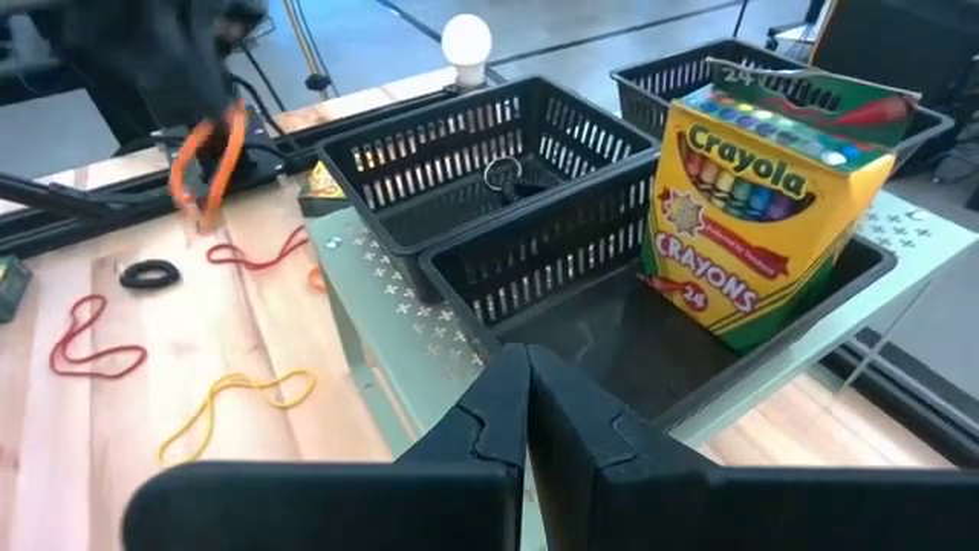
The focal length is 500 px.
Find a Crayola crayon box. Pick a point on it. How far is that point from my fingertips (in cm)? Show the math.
Where the fingertips would meet: pixel (532, 363), depth ≈ 10.9 cm
Crayola crayon box: pixel (783, 136), depth ≈ 16.8 cm
Ahead = object depth - fingertip depth = 16.8 - 10.9 = 5.9 cm
Right of the fingertips ≈ 9.2 cm
Down from the fingertips ≈ -6.7 cm
Total distance = √(ahead² + right² + down²) = √(5.9² + 9.2² + (-6.7)²) = 12.8 cm
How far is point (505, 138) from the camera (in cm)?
32.9
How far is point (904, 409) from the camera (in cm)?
35.7
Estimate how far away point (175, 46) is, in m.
0.277
